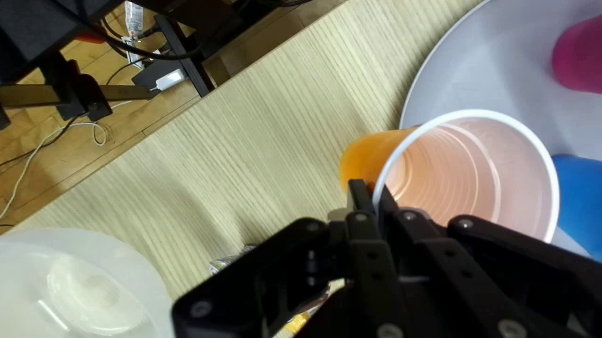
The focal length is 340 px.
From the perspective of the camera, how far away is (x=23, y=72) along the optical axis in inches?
10.06

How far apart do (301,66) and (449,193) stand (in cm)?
16.1

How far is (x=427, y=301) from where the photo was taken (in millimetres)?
89

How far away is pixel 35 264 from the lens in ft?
1.108

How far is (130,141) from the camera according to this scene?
1121mm

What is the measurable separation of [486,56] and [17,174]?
1.409 metres

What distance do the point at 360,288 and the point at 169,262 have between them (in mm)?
307

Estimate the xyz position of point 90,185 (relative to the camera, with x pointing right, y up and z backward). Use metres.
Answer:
(-0.200, -0.015, -0.324)

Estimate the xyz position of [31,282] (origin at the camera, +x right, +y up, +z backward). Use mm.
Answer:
(-270, -113, -343)

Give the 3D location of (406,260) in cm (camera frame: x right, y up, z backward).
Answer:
(3.6, -3.2, -11.9)

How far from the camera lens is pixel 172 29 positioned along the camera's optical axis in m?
0.893

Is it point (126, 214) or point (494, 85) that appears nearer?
point (494, 85)

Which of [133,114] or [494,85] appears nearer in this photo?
[494,85]

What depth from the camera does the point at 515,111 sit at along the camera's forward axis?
1.006ft

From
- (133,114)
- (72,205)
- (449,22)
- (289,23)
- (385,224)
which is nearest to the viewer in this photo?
(385,224)

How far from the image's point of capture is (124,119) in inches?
43.50

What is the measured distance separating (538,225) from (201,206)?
0.268 metres

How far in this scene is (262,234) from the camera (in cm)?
33.8

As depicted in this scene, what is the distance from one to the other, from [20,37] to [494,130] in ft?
1.008

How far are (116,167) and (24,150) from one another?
1.102 metres

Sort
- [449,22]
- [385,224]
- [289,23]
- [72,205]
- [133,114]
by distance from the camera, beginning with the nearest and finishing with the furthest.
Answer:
1. [385,224]
2. [449,22]
3. [72,205]
4. [289,23]
5. [133,114]

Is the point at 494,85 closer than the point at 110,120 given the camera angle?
Yes

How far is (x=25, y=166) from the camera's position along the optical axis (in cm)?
114.6
